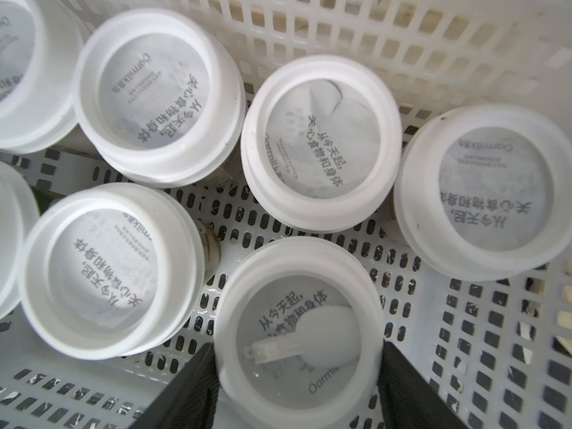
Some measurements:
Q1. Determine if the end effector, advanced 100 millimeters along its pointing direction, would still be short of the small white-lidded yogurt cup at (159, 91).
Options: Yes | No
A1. No

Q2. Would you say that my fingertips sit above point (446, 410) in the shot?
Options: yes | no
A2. yes

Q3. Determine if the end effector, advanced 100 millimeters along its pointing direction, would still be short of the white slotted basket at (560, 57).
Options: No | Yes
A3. No

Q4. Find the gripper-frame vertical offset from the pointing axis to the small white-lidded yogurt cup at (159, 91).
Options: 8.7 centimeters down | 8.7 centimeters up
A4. 8.7 centimeters up

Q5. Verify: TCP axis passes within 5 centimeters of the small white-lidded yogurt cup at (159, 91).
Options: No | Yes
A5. No

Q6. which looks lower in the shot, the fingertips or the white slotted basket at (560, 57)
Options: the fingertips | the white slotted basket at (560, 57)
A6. the fingertips

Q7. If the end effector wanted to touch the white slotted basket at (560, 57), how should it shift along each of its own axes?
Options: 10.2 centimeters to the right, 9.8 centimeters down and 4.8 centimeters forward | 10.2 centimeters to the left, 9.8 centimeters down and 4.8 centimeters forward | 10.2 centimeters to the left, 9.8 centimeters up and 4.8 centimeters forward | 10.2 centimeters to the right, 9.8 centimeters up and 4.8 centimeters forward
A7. 10.2 centimeters to the right, 9.8 centimeters up and 4.8 centimeters forward

